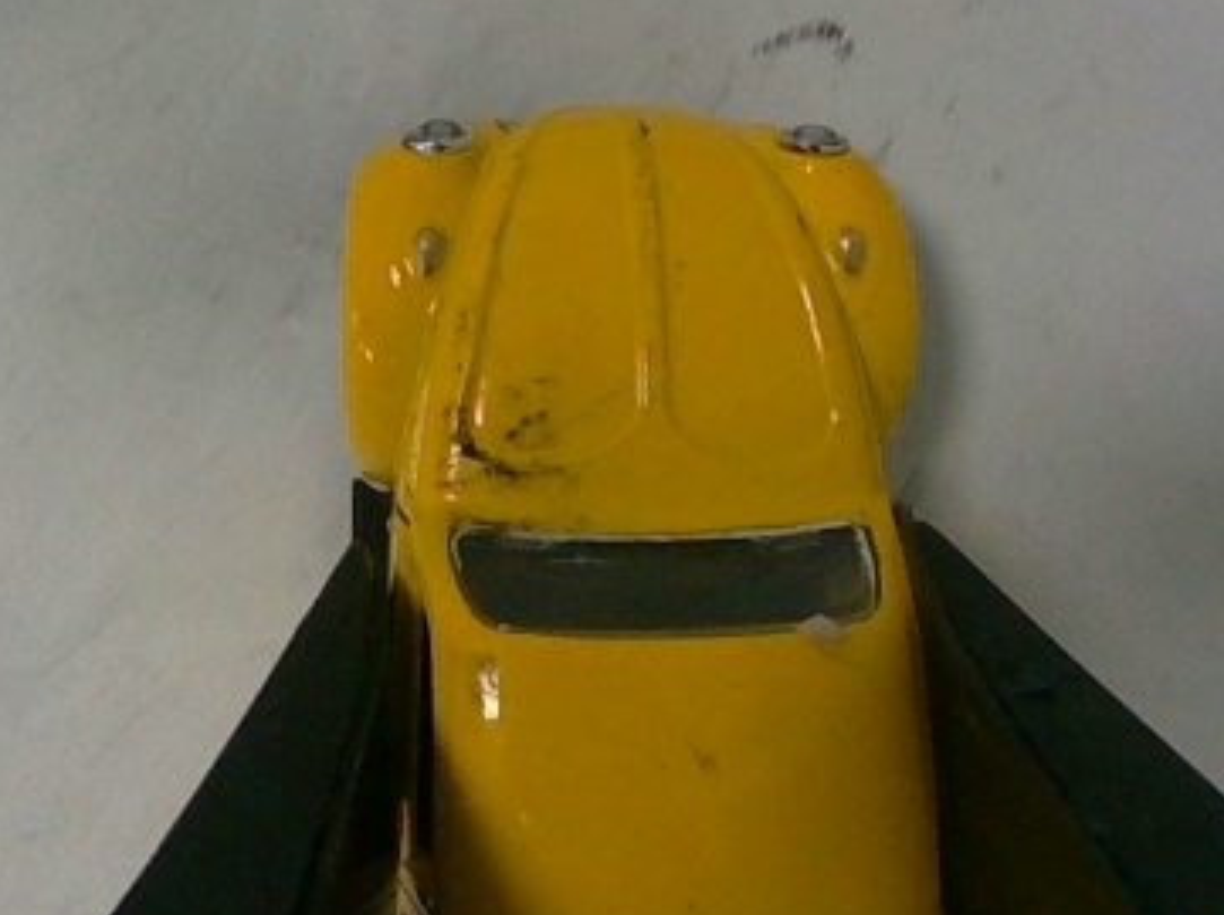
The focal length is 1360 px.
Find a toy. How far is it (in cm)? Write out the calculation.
Location: (649, 560)
Edges: (402, 602), (907, 583)
Apparent span = √((907 − 402)² + (602 − 583)²) = 505 px
Actual span ≈ 3.3 cm
Distance = focal length × actual span / apparent span = 1360 × 3.3 / 505 = 8.9 cm
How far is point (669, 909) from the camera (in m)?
0.079
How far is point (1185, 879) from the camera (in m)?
0.066
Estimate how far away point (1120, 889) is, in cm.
6.6
